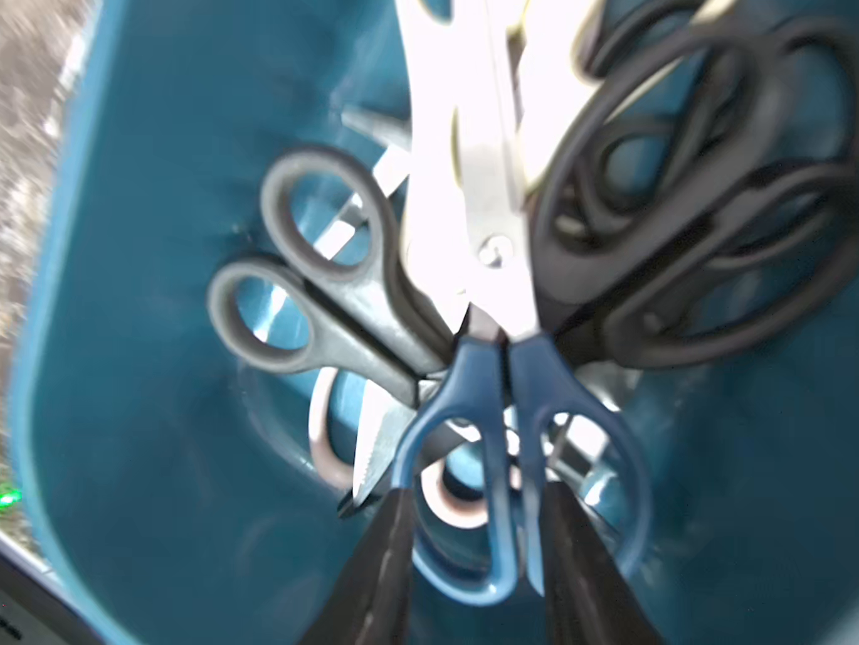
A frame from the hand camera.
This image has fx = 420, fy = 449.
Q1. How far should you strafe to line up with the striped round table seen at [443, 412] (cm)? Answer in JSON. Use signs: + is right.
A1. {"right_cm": null}

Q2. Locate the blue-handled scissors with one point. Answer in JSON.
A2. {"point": [481, 376]}

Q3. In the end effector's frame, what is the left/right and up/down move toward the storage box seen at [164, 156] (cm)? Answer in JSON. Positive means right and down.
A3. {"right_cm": -7.1, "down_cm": -6.6}

